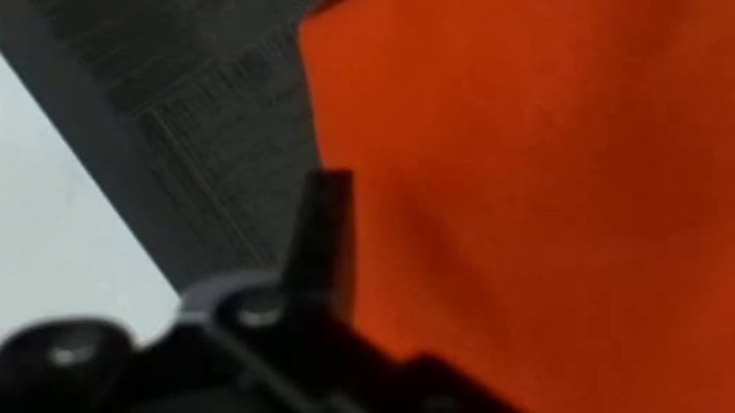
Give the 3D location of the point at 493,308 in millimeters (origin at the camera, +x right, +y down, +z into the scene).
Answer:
(21, 17, 178)

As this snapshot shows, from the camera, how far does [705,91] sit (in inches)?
6.59

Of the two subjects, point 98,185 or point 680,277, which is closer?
point 680,277

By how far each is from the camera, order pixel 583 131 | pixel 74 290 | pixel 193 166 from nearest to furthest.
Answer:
pixel 583 131 < pixel 74 290 < pixel 193 166

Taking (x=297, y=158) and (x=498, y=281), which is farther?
(x=297, y=158)

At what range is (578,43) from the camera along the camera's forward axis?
0.16m

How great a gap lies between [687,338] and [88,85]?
127.2 cm

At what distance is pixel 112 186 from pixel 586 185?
1238mm

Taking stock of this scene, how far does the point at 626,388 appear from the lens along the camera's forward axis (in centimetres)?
18.5

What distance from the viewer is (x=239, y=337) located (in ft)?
0.37

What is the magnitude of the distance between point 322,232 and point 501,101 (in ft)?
0.14

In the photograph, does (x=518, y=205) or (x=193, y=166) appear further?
(x=193, y=166)

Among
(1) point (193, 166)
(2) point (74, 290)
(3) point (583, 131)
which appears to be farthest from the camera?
(1) point (193, 166)

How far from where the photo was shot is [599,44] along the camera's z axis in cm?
15.9

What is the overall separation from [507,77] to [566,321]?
45mm

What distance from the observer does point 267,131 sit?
1.31m

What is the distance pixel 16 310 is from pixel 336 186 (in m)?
1.04

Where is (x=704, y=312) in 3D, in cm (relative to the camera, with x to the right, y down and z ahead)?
(6.0, 1.9, 18.5)

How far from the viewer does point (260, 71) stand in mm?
1284

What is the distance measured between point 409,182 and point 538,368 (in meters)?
0.04

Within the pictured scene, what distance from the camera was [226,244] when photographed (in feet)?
4.61

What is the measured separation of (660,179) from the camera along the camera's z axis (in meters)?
0.17

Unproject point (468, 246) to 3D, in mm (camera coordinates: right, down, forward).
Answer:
(17, 6, 175)
